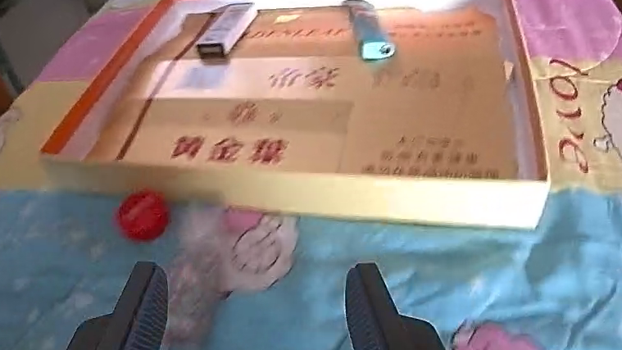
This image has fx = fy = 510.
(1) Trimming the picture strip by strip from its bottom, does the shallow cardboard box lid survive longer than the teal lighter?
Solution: No.
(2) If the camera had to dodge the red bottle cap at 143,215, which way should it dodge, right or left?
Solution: Right.
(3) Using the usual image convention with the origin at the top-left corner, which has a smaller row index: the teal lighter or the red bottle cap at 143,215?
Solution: The teal lighter.
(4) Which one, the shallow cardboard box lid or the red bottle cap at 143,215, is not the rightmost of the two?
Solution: The red bottle cap.
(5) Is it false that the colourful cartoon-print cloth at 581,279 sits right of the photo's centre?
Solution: No.
